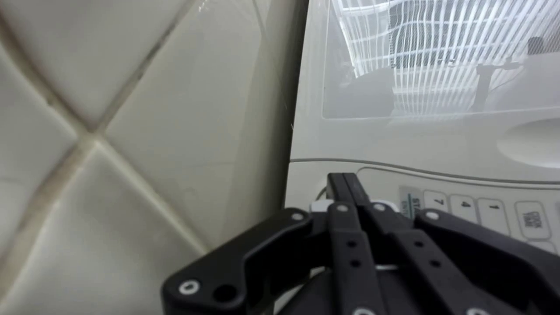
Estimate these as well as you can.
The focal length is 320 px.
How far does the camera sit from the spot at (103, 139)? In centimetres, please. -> around 8.6 cm
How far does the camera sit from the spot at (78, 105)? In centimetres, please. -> around 7.9 cm
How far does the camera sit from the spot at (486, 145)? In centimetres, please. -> around 17.4 cm
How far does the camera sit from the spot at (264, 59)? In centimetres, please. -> around 22.2 cm
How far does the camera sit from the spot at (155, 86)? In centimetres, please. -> around 10.9 cm
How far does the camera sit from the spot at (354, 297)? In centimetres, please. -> around 7.3 cm
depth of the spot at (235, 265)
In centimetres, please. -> around 9.3 cm
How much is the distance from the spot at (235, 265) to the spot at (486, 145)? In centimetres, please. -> around 15.3 cm
